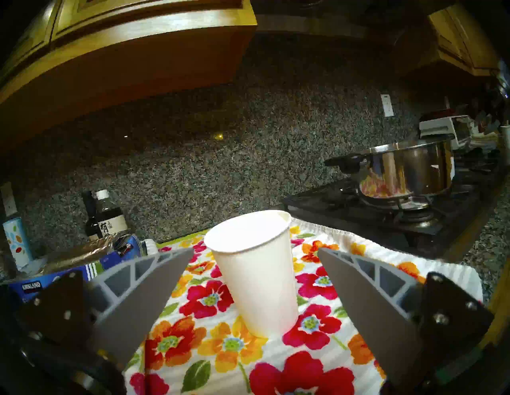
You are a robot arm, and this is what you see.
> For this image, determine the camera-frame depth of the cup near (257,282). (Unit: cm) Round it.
15
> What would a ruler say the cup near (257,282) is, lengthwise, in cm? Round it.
12
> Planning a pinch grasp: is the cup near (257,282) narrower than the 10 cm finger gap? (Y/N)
Y
